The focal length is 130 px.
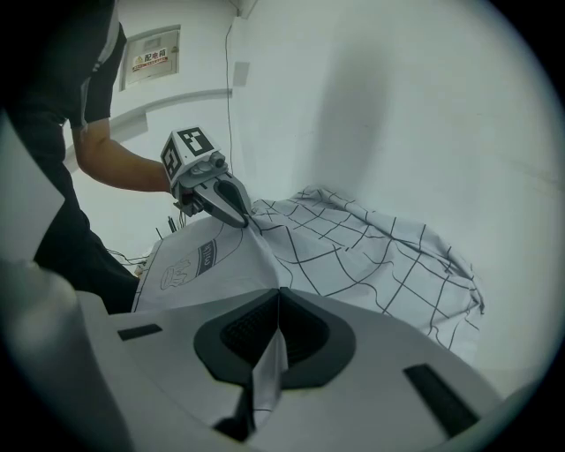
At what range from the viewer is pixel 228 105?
787mm

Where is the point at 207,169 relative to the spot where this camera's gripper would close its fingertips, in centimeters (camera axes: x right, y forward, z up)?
(-12.8, 10.0, 15.2)

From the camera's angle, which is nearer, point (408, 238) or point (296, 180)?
point (408, 238)

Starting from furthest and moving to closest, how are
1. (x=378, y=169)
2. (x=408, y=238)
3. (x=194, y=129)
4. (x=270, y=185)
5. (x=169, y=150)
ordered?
1. (x=270, y=185)
2. (x=378, y=169)
3. (x=408, y=238)
4. (x=194, y=129)
5. (x=169, y=150)

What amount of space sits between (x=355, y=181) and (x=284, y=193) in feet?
1.357

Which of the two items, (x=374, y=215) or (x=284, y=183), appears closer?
(x=374, y=215)

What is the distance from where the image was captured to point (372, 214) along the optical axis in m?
0.306

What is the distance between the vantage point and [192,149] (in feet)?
0.571

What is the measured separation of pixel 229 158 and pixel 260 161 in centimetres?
35.1

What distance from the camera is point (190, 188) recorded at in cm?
18.7

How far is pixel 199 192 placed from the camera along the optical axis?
0.634 feet

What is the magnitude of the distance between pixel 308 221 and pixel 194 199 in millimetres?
263

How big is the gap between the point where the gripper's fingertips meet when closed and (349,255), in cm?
17.8

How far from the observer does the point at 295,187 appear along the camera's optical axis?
0.625 m

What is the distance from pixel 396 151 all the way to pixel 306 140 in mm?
332

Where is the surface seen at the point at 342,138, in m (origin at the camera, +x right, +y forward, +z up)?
(0.175, 0.346, 0.265)

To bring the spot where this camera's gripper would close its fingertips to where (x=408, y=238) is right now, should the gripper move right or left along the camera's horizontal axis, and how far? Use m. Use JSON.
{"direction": "right", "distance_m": 0.280}

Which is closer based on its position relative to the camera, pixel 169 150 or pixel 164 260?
pixel 169 150

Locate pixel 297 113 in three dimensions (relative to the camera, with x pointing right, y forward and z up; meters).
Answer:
(0.055, 0.450, 0.455)

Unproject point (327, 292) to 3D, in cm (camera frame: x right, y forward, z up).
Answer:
(6.2, 17.8, -9.8)

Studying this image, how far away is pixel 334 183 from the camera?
42.9 cm

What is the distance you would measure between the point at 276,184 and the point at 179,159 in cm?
61.8

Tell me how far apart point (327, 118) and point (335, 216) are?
32.5cm

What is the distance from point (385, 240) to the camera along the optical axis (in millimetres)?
254

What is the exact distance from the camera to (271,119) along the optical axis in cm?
60.8

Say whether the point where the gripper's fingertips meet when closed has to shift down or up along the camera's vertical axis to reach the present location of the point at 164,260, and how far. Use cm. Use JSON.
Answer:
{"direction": "down", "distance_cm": 3.1}

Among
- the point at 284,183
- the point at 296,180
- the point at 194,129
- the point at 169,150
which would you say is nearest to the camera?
the point at 169,150
